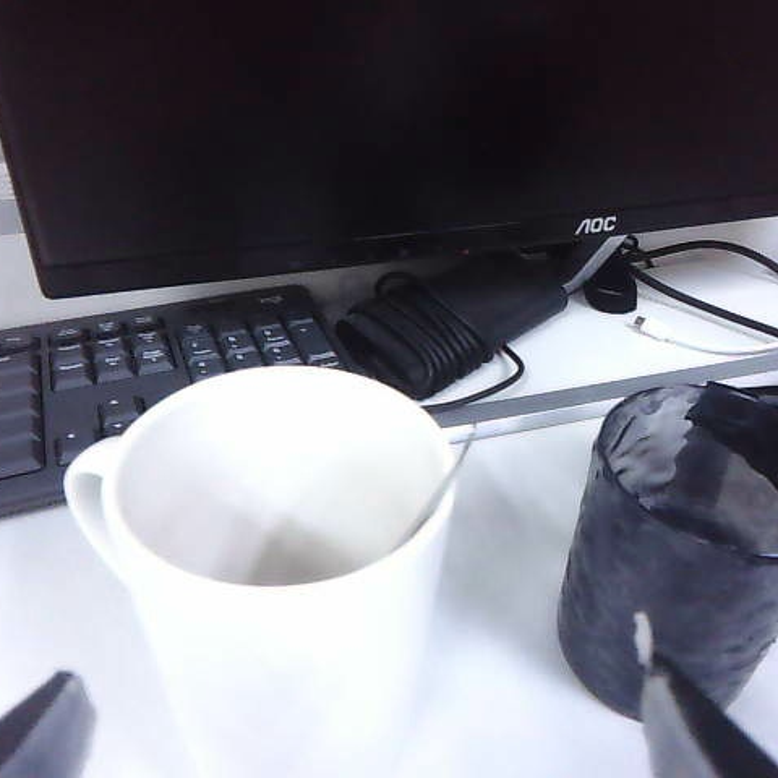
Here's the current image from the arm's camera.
Is the white cup at <279, 559> inside 5 in of the manipulator's finger tips?
no
So if I just push forward from here, do I pass within 2 in of the black cup at <692, 559>?
no
Fingertips to the keyboard at <94, 381>: how far? Report lengths in inches. Tell me briefly.
12.6 in in a straight line.
What's the approach distance from the fingertips to the black cup at <692, 559>? Report lengths in inches. Tell me briefly.
Estimated 3.6 in.
